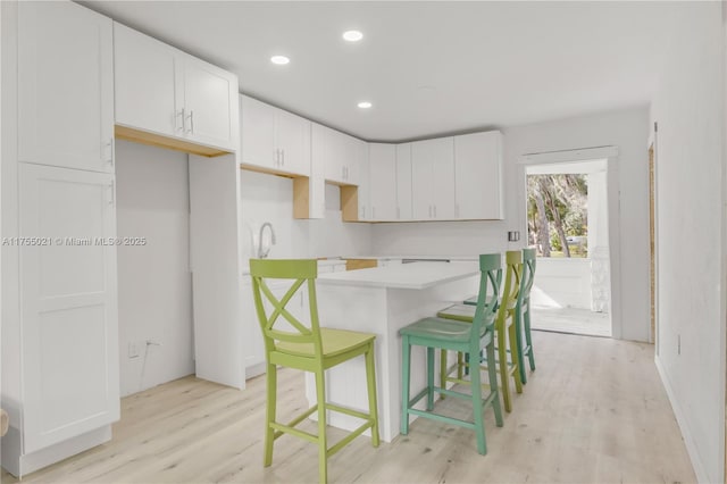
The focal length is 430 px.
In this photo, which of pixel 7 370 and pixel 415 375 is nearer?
pixel 7 370

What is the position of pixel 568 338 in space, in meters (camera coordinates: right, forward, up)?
(2.20, 4.56, -1.03)

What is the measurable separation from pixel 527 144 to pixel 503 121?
0.46m

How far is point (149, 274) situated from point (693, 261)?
3440 millimetres

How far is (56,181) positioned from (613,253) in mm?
4796

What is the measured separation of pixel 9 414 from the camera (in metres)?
2.00

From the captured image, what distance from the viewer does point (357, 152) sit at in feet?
17.2

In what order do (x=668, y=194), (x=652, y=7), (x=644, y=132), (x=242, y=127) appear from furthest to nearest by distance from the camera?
(x=644, y=132)
(x=242, y=127)
(x=668, y=194)
(x=652, y=7)

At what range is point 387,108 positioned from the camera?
13.7 ft

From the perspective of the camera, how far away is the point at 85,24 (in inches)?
88.7

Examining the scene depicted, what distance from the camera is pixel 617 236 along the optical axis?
444cm

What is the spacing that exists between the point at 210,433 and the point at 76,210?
142 cm

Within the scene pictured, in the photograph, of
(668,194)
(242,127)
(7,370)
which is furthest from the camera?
(242,127)

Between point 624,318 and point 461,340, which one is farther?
point 624,318

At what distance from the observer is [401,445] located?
2250mm

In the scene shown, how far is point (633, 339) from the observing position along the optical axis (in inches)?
173

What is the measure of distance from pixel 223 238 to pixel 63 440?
1583mm

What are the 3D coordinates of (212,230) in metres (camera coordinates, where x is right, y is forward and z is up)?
(-1.18, 3.32, 0.09)

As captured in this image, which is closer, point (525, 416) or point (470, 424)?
point (470, 424)

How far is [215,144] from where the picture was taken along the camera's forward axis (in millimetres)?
3016

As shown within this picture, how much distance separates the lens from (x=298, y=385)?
321 cm

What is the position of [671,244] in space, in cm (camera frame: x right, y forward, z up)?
(199, 274, -2)

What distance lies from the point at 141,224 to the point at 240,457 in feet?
6.19
